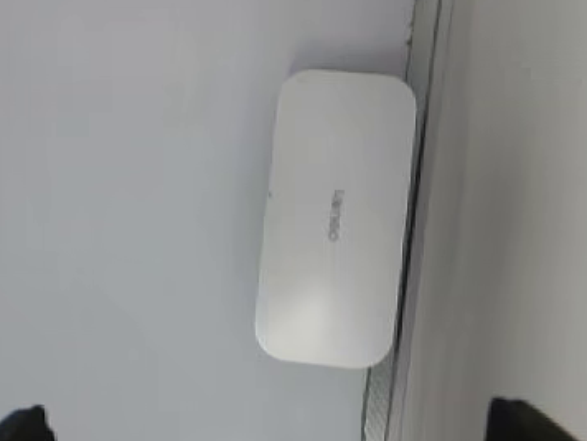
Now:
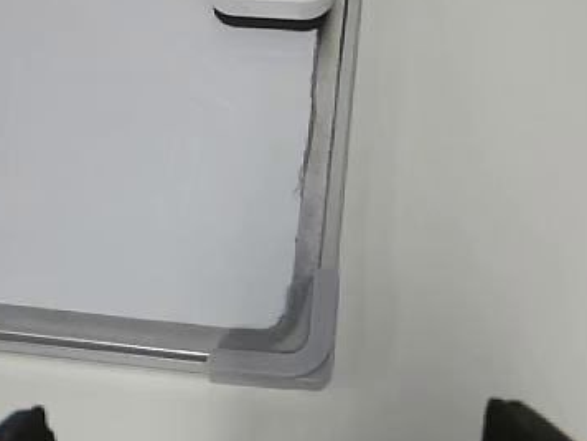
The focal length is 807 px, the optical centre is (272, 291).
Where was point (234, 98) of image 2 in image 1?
[289, 434]
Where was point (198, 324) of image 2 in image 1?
out of view
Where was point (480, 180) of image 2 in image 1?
out of view
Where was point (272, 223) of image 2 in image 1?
out of view
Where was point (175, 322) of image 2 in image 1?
out of view
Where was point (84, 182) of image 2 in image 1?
out of view
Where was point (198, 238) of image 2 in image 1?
out of view
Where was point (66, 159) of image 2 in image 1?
out of view
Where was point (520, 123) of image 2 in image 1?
out of view
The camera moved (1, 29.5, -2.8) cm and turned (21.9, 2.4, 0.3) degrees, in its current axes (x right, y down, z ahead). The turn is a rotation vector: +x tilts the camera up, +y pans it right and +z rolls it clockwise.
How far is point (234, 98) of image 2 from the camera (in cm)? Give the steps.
In image 1: (289, 434)
Lens distortion: small
Corrected for the turn = (289, 434) rotated by (-21.9, -2.4, -0.3) degrees = (257, 794)
Disparity in y = 794 - 98 = 696 px
Pixels from centre = 794 - 291 = 503 px
Depth = (focal length · move down - pixels from centre · move ahead) / disparity = (807 · 29.5 - 503 · (-2.8)) / 696 = (23806.5 - (-1408.4)) / 696 = 25214.9 / 696 = 36.2 cm
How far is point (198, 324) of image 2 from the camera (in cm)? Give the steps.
In image 1: out of view, so can't triangulate
Depth ≈ 31.8 cm
